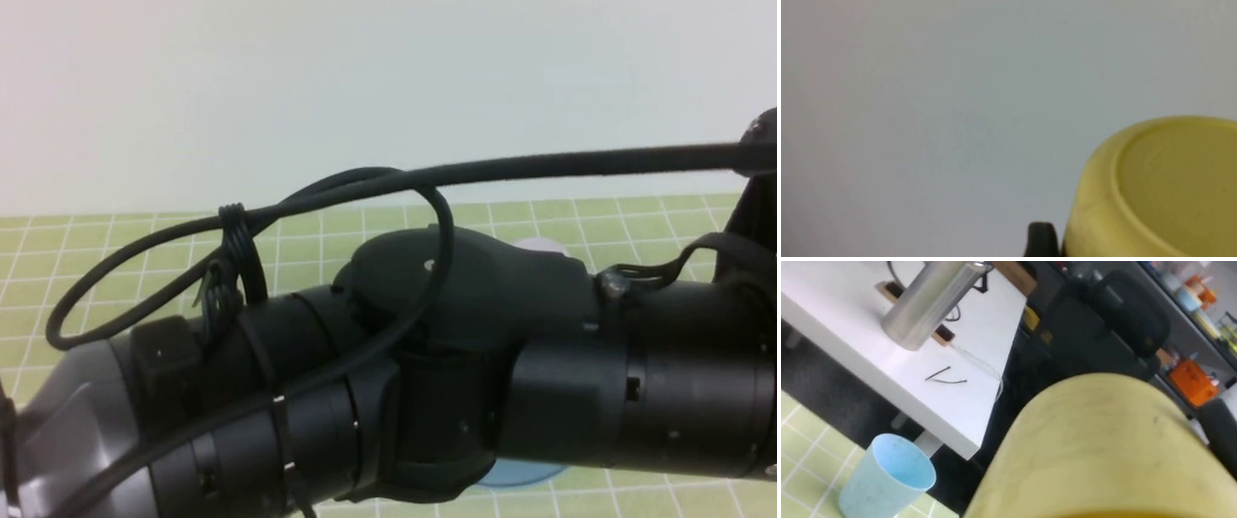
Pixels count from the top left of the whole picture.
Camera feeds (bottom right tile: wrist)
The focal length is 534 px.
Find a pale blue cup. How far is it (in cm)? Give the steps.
Location: (882, 482)
Edge pixels: (860, 461), (906, 506)
Size in the image = √((906 − 860)² + (506 − 461)²) = 64 px
Actual size ≈ 8.7 cm
Depth = focal length × actual size ÷ size in the image = 534 × 8.7 ÷ 64 = 72.6 cm
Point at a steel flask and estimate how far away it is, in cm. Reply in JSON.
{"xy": [935, 287], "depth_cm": 105.8}
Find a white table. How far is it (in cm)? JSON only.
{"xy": [861, 336], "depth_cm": 103.7}
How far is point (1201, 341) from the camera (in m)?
3.042
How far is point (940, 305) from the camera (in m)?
1.083
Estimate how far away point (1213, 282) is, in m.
3.004
